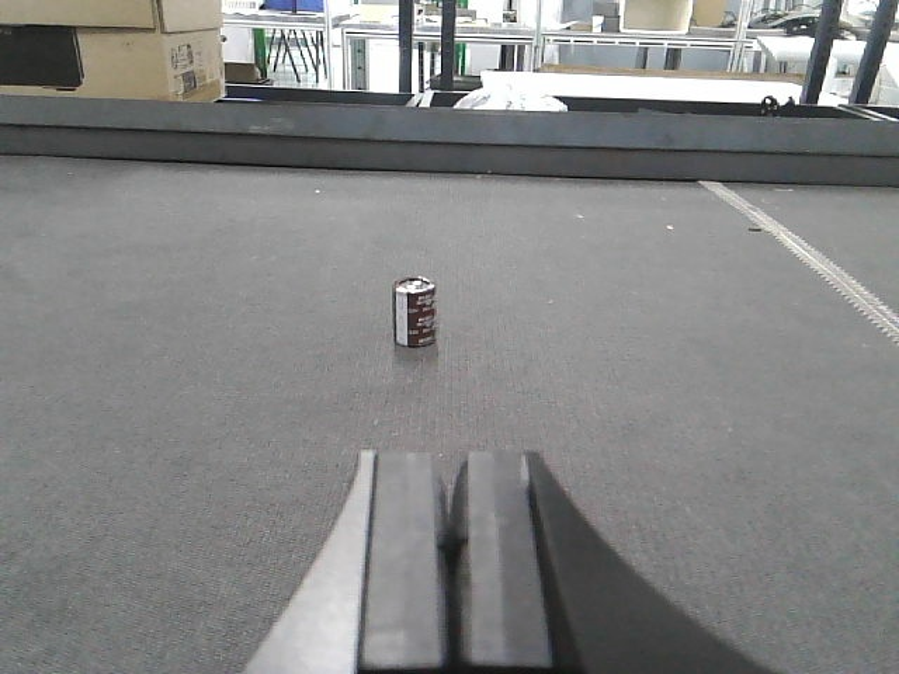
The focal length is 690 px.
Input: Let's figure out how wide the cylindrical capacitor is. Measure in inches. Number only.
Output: 1.1
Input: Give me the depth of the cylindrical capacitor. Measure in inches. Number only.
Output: 18.4
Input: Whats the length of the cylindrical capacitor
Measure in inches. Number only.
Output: 1.9
